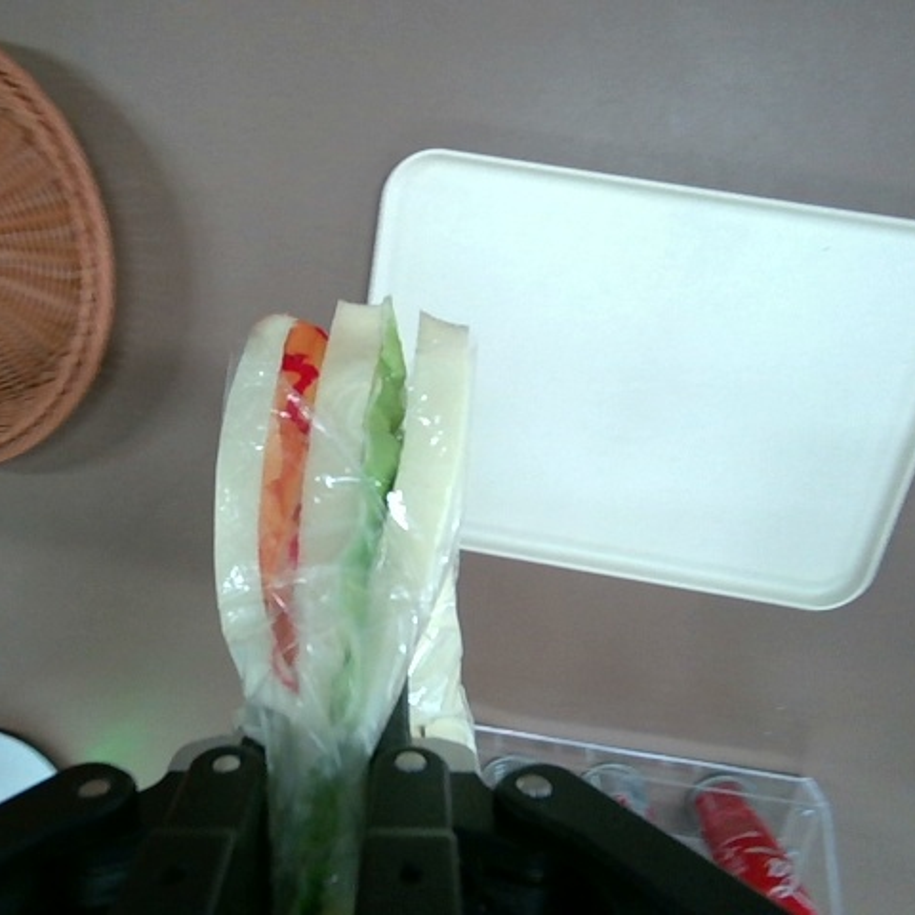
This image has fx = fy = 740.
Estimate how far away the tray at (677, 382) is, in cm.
50.9
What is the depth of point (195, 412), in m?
0.543
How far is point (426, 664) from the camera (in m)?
0.134
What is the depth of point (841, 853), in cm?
60.3
